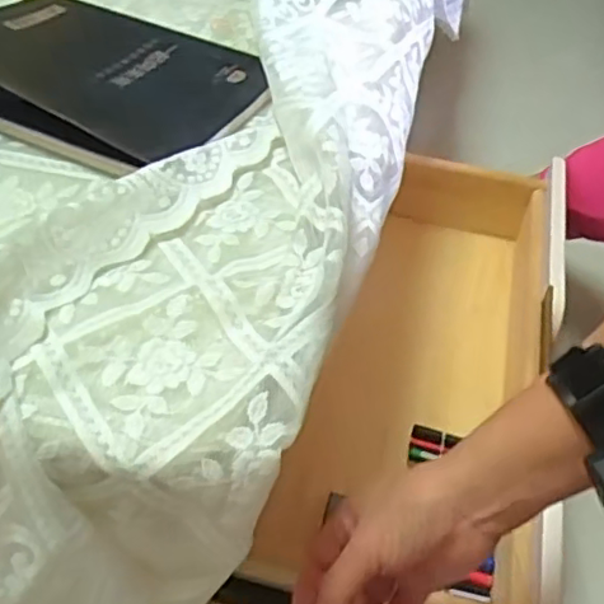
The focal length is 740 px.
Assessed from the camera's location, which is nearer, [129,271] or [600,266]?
[129,271]

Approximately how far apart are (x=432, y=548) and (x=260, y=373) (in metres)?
0.14

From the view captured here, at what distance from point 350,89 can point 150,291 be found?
24.3 cm

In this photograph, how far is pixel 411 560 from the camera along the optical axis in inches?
15.51

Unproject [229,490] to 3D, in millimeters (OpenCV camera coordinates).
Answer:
(-33, 87, 344)

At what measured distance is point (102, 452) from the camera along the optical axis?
0.34 meters

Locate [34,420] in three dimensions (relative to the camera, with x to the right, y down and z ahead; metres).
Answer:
(-0.125, 0.055, 0.351)

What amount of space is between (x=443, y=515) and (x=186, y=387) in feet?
0.49

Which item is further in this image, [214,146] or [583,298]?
[583,298]

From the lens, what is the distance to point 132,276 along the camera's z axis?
1.361 ft

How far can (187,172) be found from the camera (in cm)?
45.8

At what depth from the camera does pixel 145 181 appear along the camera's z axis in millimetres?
434

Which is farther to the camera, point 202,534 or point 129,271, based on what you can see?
point 129,271

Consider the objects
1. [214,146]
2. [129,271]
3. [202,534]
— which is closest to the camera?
[202,534]

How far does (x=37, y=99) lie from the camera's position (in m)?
0.48

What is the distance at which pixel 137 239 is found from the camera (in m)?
0.43

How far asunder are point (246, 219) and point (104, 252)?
8.8 cm

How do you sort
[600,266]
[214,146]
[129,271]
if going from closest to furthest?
1. [129,271]
2. [214,146]
3. [600,266]

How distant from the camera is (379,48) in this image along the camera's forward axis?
60.6 centimetres

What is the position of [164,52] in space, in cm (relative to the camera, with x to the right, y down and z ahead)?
(-10.8, -19.6, 57.3)

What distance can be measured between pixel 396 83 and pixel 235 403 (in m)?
0.35

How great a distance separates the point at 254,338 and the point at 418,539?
0.14m

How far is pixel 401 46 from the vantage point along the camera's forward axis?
24.75 inches
